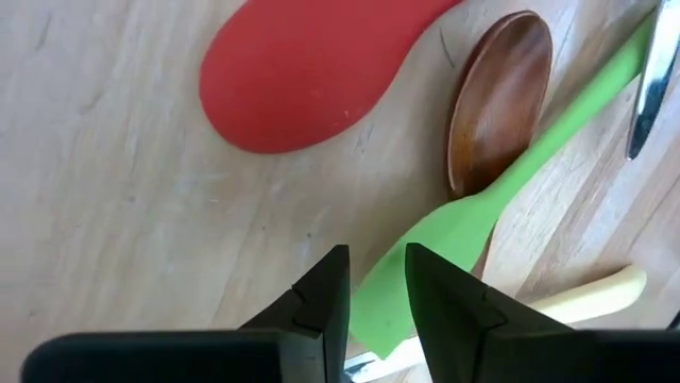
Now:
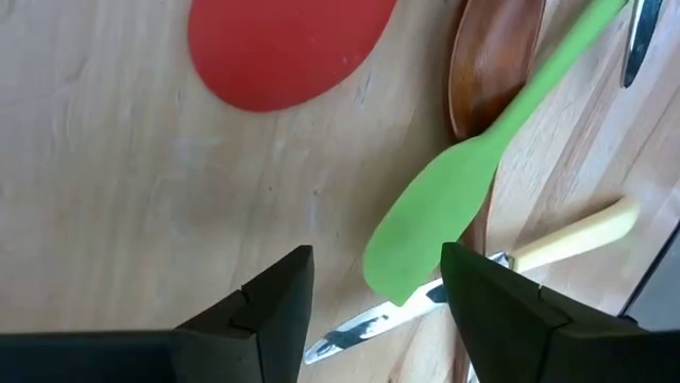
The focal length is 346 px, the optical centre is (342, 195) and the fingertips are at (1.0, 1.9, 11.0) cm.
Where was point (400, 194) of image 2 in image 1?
[392, 245]
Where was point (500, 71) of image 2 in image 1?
[503, 133]
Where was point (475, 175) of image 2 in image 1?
[472, 230]
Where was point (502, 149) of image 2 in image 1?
[501, 206]
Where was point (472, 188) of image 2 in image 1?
[467, 243]
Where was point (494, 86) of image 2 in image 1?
[496, 147]
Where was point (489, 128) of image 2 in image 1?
[488, 187]
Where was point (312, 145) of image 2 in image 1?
[309, 188]
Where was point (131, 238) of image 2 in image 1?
[122, 263]
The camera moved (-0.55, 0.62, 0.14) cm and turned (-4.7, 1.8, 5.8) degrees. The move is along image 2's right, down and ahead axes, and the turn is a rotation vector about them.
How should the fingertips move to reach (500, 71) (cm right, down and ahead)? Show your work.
Same point in image 1: (503, 133)
Lens distortion: small
With the camera's turn undone = (503, 133) rotated by (4.7, -1.8, -5.8) degrees = (485, 89)
Shift in y = 89 - 71 = 18 px
Pixels from centre = 89 - 195 = -106 px
Depth = (focal length * move down - pixels from centre * move ahead) / shift = (346 * 0.62 - (-106) * 0.14) / 18 = (214.52 - (-14.84)) / 18 = 229.36 / 18 = 12.7 cm
Right of the camera = (x - centre x) * depth / focal length = (500 - 342) * 12.7 / 346 = 5.8 cm
Down from the camera = (y - centre y) * depth / focal length = (71 - 195) * 12.7 / 346 = -4.6 cm
Offset = (right, down, depth) - fingertips = (5.8, -4.6, 12.7) - (1.0, 1.9, 11.0) = (4.8, -6.5, 1.7) cm
Between the fingers? no
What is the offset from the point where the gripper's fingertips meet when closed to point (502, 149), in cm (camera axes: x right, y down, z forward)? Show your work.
Same point in image 1: (501, 206)
Lens distortion: small
With the camera's turn undone = (501, 206) rotated by (4.7, -1.8, -5.8) degrees = (487, 162)
Shift in x = 487 - 502 = -15 px
Pixels from centre = 487 - 342 = 145 px
Depth = (focal length * move right - pixels from centre * move ahead) / shift = (346 * (-0.55) - 145 * 0.14) / (-15) = (-190.3 - 20.3) / (-15) = -210.6 / (-15) = 14.0 cm
Right of the camera = (x - centre x) * depth / focal length = (502 - 342) * 14.0 / 346 = 6.5 cm
Down from the camera = (y - centre y) * depth / focal length = (149 - 195) * 14.0 / 346 = -1.9 cm
Offset = (right, down, depth) - fingertips = (6.5, -1.9, 14.0) - (1.0, 1.9, 11.0) = (5.5, -3.8, 3.0) cm
Between the fingers? no
